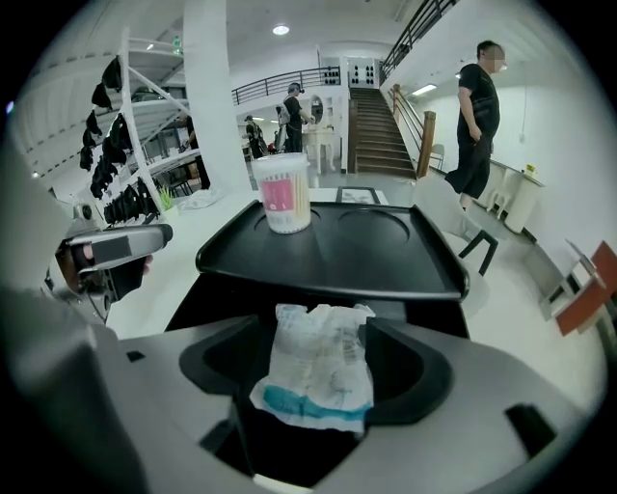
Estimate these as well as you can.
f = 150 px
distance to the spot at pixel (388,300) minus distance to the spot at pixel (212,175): -850 millimetres
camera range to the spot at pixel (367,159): 2576 millimetres
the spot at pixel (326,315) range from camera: 115 millimetres
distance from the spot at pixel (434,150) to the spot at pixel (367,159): 2129 millimetres
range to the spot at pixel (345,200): 366 millimetres
